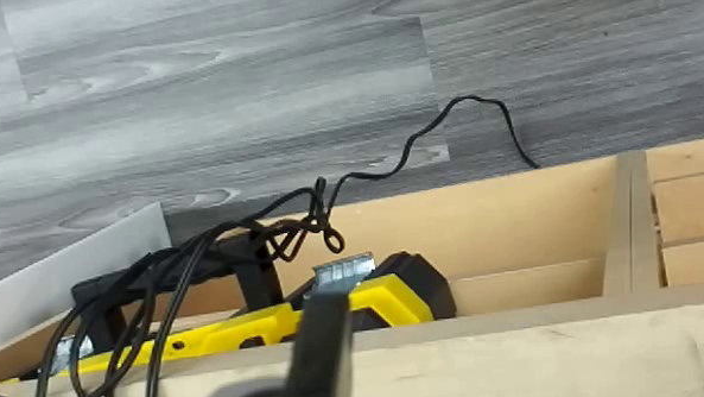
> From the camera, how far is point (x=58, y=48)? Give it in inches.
Depth: 61.0 inches.
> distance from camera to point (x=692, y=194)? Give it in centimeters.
Maybe 100.1 centimeters.
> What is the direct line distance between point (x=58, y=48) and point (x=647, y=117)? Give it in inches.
38.8 inches
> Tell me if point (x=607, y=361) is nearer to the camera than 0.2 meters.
no
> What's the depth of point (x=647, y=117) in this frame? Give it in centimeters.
It's roughly 126.7 centimeters from the lens.
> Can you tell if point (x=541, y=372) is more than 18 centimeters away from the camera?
yes
